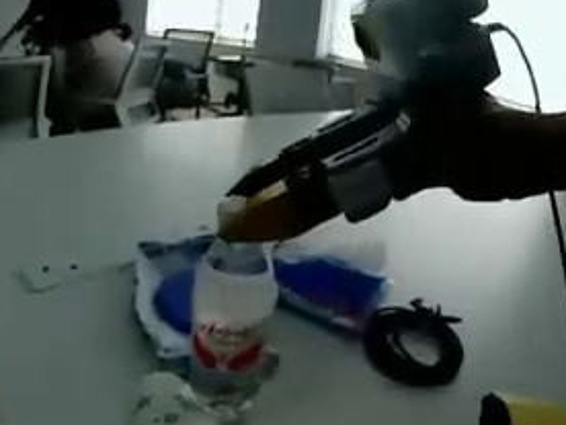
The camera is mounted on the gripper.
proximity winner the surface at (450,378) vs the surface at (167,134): The surface at (450,378).
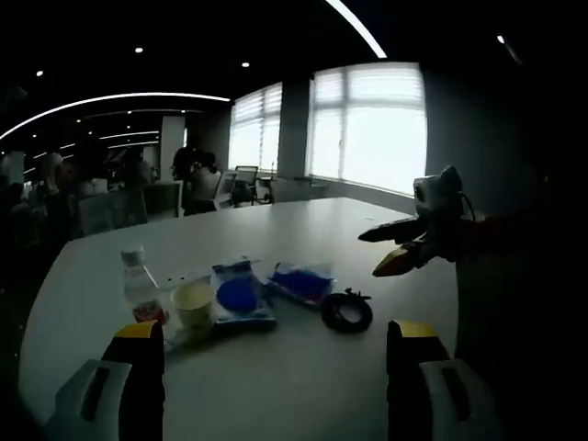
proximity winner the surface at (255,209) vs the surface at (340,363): The surface at (340,363).
